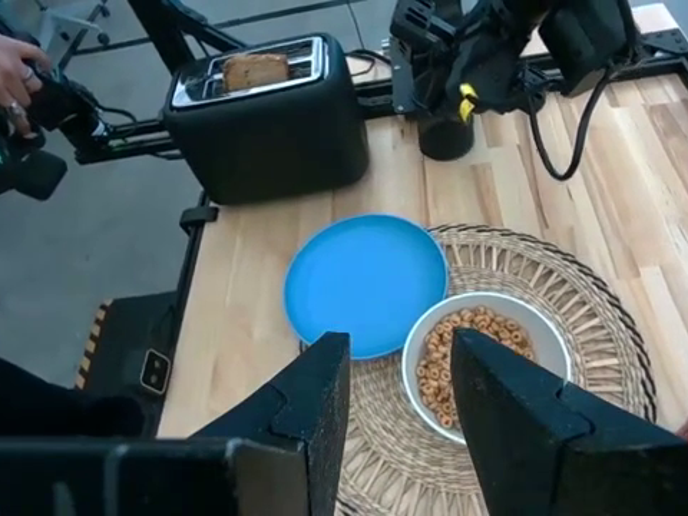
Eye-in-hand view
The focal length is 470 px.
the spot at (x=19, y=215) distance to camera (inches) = 82.8
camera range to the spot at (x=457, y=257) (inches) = 22.6
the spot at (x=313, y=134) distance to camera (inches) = 23.5
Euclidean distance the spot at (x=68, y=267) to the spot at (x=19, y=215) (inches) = 19.5
